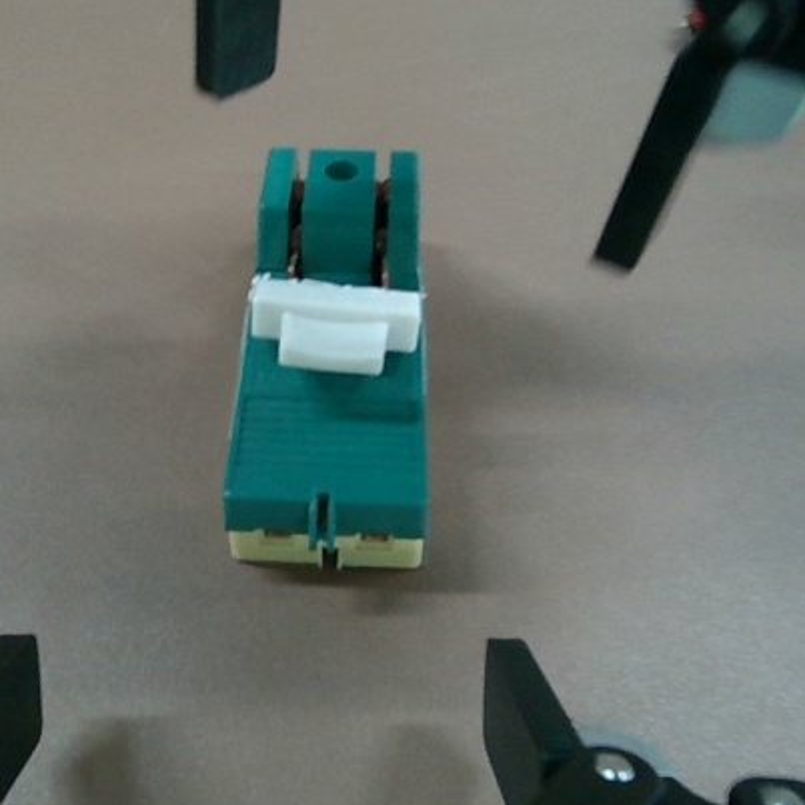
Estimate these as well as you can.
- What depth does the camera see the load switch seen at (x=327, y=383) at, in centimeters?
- 17.9 cm.
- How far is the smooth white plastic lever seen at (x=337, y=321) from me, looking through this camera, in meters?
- 0.172 m.
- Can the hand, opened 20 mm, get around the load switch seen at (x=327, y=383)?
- No.
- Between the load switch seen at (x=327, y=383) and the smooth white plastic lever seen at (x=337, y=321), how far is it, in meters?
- 0.015 m.
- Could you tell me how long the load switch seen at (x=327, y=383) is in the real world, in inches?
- 4.3 in.
